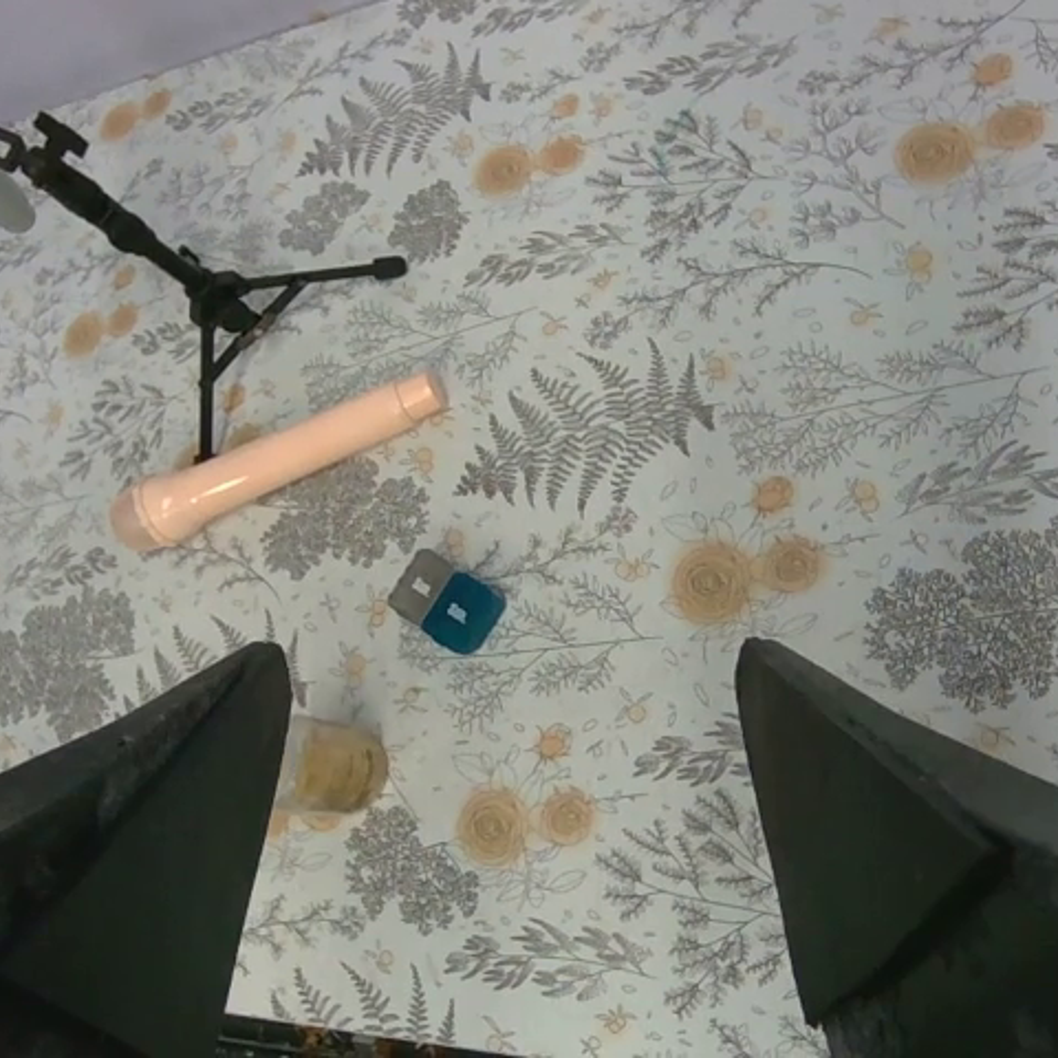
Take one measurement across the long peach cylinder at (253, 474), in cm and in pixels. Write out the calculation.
Actual size: about 23.0 cm
Edge pixels: (114, 530), (444, 399)
Size in pixels = sqrt((444 - 114)^2 + (530 - 399)^2) = 355 px
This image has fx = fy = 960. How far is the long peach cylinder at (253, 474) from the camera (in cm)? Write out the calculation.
Distance = focal length * actual size / size in pixels = 960 * 23.0 / 355 = 62.2 cm
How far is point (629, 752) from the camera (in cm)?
48.7
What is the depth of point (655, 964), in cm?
45.4
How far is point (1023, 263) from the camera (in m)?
0.479
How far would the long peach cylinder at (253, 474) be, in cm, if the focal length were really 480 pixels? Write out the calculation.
Distance = focal length * actual size / size in pixels = 480 * 23.0 / 355 = 31.1 cm
